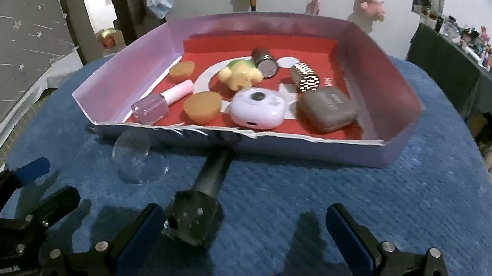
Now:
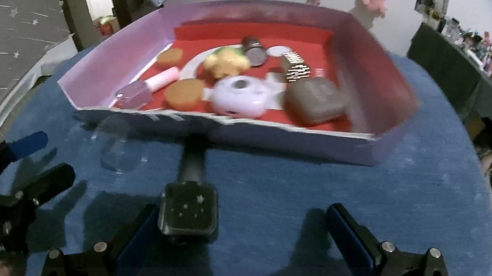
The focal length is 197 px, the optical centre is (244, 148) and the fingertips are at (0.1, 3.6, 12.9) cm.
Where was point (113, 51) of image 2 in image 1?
[124, 65]
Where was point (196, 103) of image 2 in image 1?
[213, 115]
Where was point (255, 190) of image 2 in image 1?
[275, 194]
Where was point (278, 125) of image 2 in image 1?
[298, 137]
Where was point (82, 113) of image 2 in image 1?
[98, 127]
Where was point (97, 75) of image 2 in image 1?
[110, 89]
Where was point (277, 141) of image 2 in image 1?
[295, 150]
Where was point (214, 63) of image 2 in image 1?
[228, 75]
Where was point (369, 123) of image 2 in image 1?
[378, 128]
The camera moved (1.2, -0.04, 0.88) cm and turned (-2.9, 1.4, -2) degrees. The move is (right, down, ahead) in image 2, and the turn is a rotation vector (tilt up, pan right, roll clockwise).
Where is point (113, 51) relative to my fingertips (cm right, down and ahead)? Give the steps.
Same point in image 1: (124, 65)
Lens distortion: too large to triangulate
Depth ≈ 20.1 cm
Right of the camera ≈ -18.0 cm
Down from the camera ≈ -13.3 cm
Offset = (right, down, depth) - fingertips = (-18.0, -13.3, 20.1) - (0.1, 3.6, 12.9) = (-18.1, -16.9, 7.2) cm
If I closed now, would that point be between the fingertips? no
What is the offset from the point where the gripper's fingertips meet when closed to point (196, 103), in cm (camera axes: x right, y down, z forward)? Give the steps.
Same point in image 1: (213, 115)
Lens distortion: too large to triangulate
Depth ≈ 17.2 cm
Right of the camera ≈ -4.4 cm
Down from the camera ≈ -4.1 cm
Offset = (right, down, depth) - fingertips = (-4.4, -4.1, 17.2) - (0.1, 3.6, 12.9) = (-4.5, -7.7, 4.3) cm
If I closed now, would that point be between the fingertips? no
